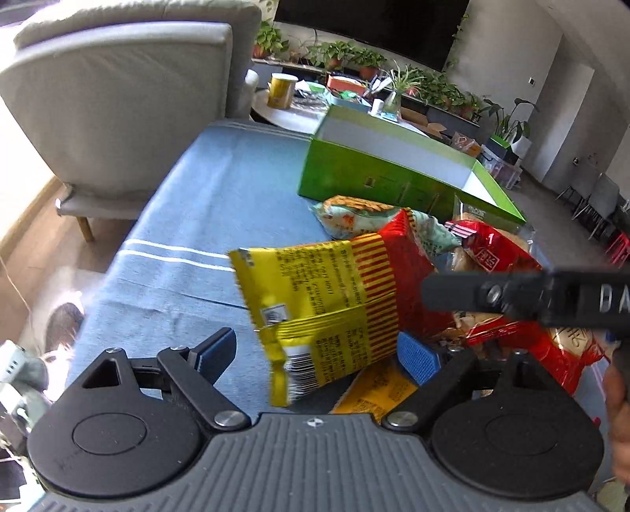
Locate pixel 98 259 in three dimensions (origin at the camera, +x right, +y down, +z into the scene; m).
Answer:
(-0.692, -0.015, 0.758)

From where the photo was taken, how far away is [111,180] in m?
0.629

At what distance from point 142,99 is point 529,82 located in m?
3.768

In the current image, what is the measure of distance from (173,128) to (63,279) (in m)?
0.608

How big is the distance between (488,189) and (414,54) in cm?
254.1

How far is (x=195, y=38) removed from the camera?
1.081ft

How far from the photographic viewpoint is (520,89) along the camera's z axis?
90.45 inches

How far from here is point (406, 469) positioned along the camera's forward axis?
4.4cm

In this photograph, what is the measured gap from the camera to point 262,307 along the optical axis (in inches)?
5.36

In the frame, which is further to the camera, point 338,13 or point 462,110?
point 462,110

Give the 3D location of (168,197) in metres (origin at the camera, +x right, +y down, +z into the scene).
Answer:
(-0.145, -0.066, 0.261)

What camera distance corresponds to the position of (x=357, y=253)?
14.9cm

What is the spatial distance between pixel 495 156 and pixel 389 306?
2908 millimetres

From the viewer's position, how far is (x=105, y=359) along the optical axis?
7.5 cm

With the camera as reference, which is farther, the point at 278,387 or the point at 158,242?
the point at 158,242

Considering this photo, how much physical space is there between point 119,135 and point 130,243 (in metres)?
0.461

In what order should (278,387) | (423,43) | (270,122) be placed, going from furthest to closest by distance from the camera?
(423,43) > (270,122) > (278,387)

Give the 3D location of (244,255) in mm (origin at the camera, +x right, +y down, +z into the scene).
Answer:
(-33, -4, 134)

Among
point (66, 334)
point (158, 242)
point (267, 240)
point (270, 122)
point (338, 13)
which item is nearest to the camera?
point (158, 242)

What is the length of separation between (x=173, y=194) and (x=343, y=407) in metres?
0.246

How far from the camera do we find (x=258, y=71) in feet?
6.320

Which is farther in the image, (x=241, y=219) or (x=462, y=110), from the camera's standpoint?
(x=462, y=110)

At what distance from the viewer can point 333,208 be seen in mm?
234
